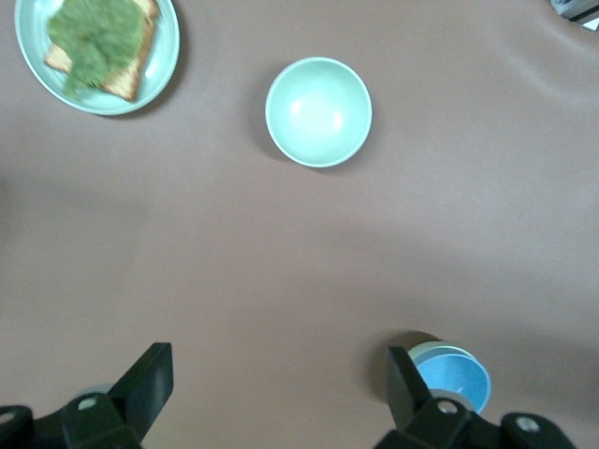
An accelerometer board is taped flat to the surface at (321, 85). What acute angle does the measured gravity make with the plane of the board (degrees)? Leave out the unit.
50
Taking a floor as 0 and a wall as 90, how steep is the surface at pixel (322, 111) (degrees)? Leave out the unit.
4
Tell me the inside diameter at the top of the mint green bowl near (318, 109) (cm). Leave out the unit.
13
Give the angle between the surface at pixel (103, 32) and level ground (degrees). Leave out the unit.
10
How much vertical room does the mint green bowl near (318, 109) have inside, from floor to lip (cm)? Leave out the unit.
4
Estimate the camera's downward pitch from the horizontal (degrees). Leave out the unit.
80
